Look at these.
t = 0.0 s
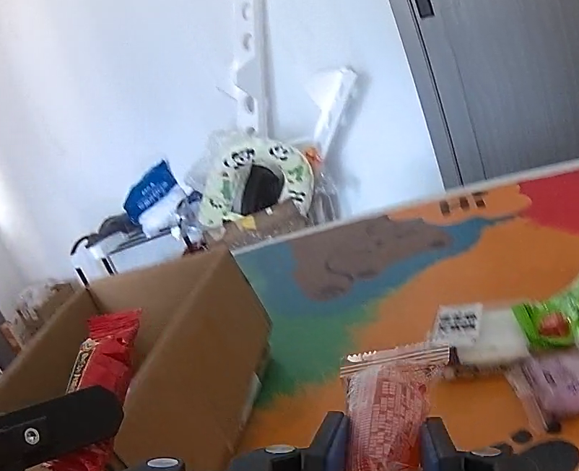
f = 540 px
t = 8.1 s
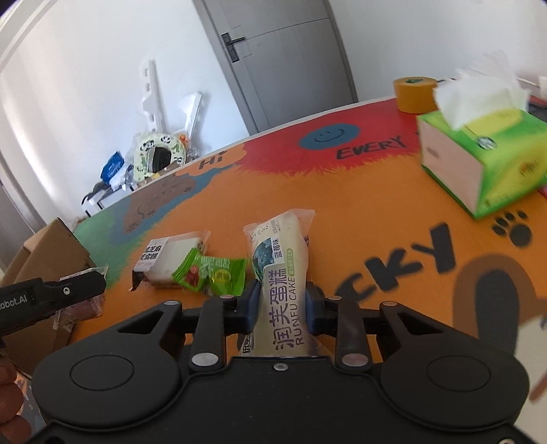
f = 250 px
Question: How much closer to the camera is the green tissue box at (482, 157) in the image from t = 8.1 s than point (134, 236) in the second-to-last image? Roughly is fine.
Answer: 7ft

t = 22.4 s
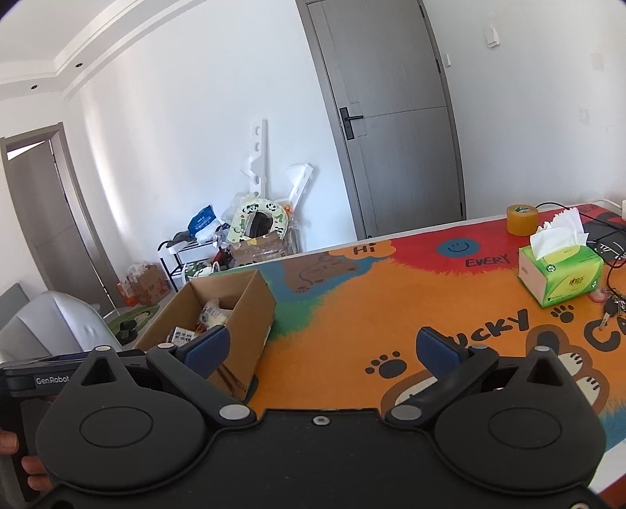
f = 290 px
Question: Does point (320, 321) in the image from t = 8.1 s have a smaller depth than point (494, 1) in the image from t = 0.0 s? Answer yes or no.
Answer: yes

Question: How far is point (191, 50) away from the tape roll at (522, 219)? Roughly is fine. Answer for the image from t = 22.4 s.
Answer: 8ft

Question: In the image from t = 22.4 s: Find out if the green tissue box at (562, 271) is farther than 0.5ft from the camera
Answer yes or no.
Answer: yes

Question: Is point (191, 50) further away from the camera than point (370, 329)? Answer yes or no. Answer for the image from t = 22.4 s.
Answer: yes

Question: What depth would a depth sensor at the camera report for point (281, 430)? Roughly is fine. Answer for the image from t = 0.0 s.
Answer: 1ft

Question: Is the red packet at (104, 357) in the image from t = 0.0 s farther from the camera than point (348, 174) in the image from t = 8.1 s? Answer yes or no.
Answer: no

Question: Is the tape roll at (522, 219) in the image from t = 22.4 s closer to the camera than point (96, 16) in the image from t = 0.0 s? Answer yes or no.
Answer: yes

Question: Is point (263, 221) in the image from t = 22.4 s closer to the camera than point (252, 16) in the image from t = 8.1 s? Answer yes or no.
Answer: no

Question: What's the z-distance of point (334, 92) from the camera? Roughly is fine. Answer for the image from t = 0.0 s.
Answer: 6ft

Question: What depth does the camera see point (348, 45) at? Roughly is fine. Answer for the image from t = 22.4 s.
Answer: 5ft

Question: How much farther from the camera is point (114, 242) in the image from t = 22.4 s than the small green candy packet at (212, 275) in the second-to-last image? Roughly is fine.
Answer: 7ft

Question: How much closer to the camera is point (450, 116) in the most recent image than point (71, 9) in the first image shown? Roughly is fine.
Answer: 1ft

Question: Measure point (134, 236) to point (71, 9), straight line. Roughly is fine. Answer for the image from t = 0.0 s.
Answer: 3ft

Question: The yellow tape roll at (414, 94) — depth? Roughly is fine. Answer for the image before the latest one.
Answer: 1ft

